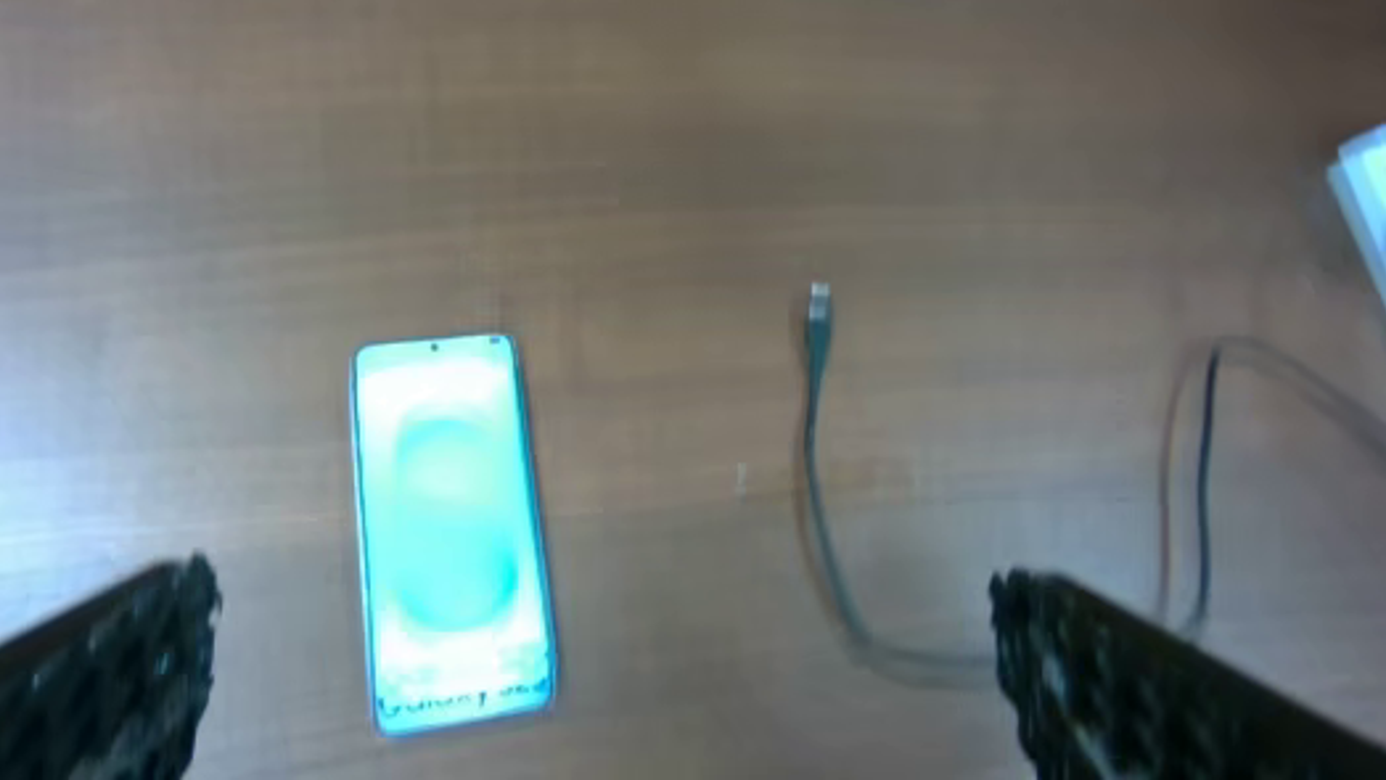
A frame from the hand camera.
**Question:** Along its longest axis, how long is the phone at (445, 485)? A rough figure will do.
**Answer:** 15 cm end to end.

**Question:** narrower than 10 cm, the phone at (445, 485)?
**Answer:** Yes

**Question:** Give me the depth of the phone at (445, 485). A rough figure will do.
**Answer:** About 35 cm.

